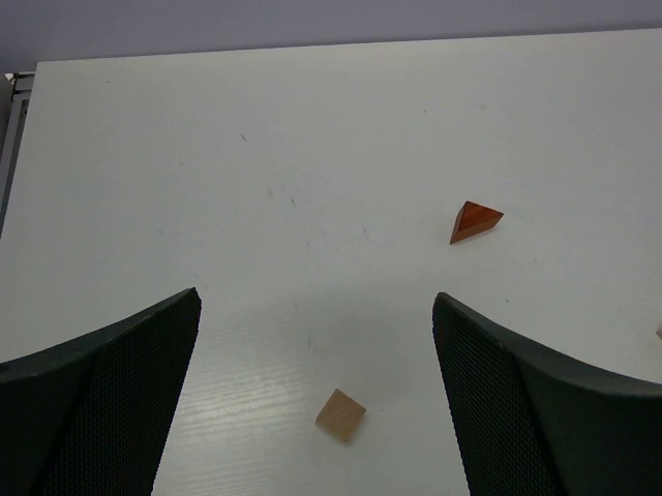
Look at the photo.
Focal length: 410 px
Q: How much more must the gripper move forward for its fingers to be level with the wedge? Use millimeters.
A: ~214 mm
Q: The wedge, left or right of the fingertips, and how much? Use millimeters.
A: 157 mm right
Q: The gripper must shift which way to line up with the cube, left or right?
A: right
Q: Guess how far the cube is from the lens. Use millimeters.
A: ~325 mm
